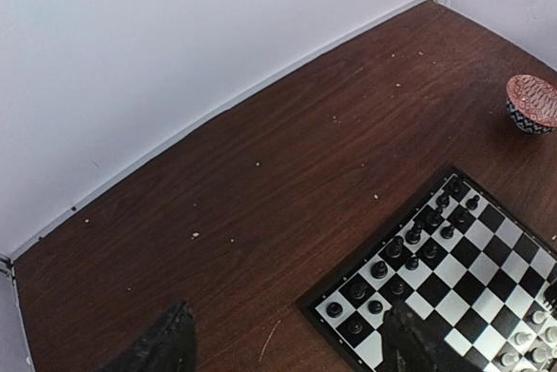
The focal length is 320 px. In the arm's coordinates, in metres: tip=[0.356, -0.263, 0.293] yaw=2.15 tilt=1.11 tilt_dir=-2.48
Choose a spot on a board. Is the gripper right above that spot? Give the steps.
Board: at (477, 291)
Going straight down, the gripper lands at: (327, 354)
Error right in the picture ~ 0.180 m
Error up in the picture ~ 0.048 m
Picture right, in the arm's axes = (cos(yaw), sin(yaw)) = (cos(2.15), sin(2.15)) = (-0.547, 0.837)
Picture up, in the arm's axes = (-sin(yaw), cos(yaw)) = (-0.837, -0.547)
Move = error right * picture right + error up * picture up = 0.180 * (-0.547, 0.837) + 0.048 * (-0.837, -0.547) = (-0.139, 0.124) m
Target = tip + move = (0.356, -0.263) + (-0.139, 0.124) = (0.217, -0.139) m
Length of the move = sqrt((-0.139)**2 + 0.124**2) = 0.186 m
Lined up (within 0.02 m)? 0.186 >= 0.02, so no
